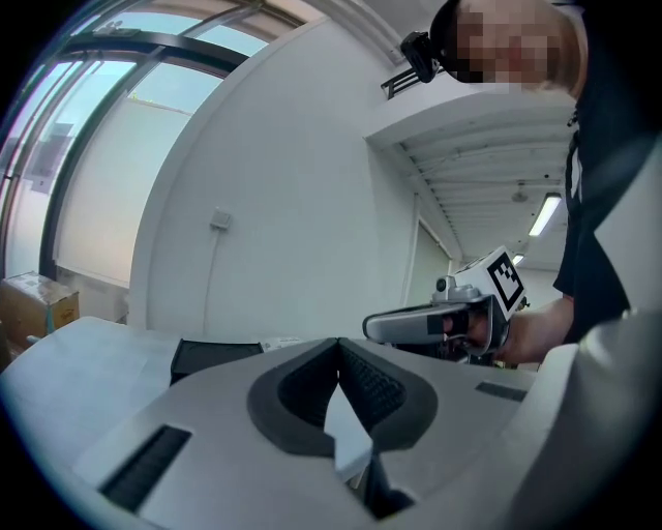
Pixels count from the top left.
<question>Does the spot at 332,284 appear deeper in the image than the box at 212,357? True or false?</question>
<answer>True.</answer>
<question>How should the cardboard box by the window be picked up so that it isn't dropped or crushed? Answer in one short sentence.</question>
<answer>Hold it by opposite sides with a firm but gentle grip and keep it level.</answer>
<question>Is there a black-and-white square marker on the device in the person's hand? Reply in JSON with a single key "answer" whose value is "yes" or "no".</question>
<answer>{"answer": "yes"}</answer>
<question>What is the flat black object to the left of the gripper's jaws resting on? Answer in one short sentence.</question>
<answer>The flat black object is resting on the white table.</answer>
